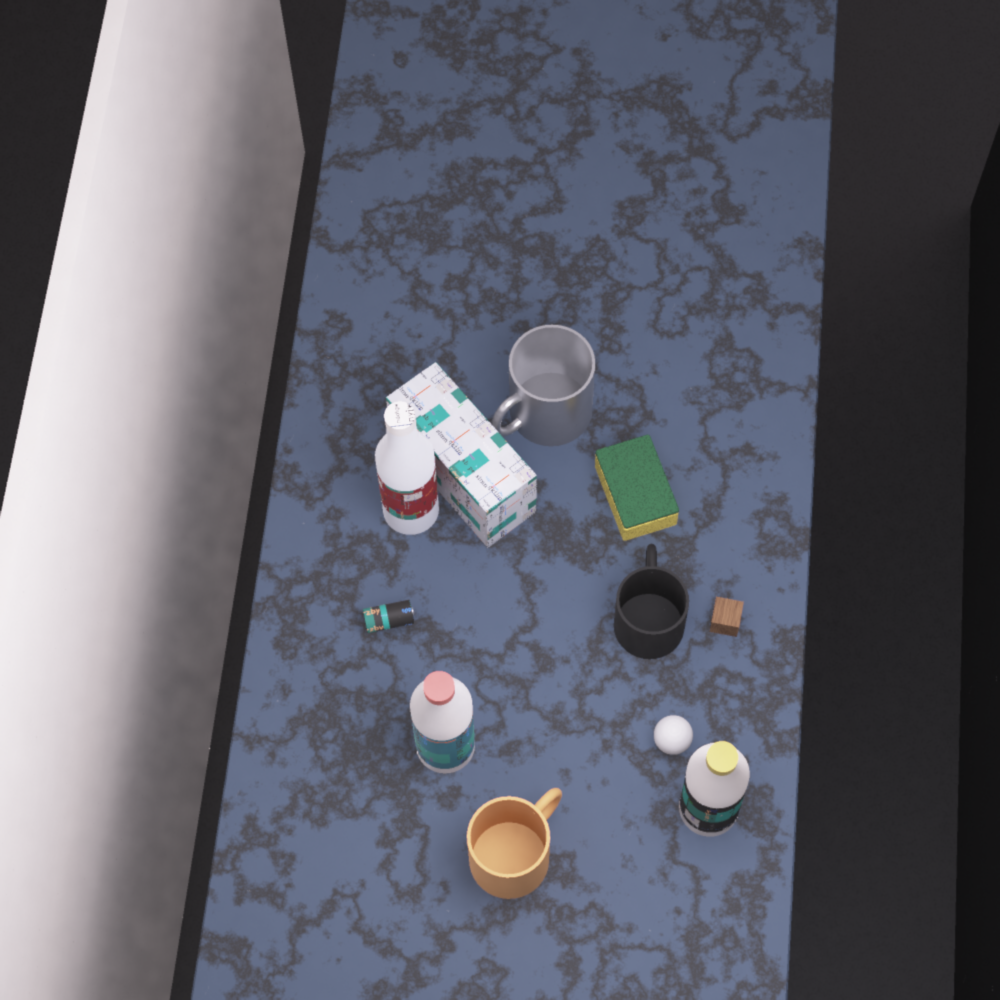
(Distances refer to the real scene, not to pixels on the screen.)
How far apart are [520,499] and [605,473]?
102 millimetres

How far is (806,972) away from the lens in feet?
9.700

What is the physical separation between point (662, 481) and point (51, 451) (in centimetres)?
66.1

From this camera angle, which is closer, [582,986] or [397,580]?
[582,986]

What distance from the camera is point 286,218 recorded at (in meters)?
3.348

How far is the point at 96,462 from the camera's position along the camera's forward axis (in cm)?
226.8

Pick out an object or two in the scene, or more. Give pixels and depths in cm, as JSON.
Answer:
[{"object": "box", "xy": [470, 457], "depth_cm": 233.7}]

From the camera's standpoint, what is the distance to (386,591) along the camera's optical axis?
2.383 meters

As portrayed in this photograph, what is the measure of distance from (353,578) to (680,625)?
1.166 ft

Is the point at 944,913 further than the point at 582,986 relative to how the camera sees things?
Yes

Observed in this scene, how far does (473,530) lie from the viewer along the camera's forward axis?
2.406 metres

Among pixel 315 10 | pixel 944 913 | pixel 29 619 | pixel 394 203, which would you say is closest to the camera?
pixel 29 619

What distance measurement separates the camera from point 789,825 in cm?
227.6

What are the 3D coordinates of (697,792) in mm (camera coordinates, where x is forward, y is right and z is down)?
(2164, 190, 281)

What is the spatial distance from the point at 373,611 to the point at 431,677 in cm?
21.6

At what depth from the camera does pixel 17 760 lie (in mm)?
2061

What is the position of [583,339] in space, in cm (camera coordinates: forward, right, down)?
(237.6, 8.8, -16.9)

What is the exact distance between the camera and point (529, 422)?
2.409m
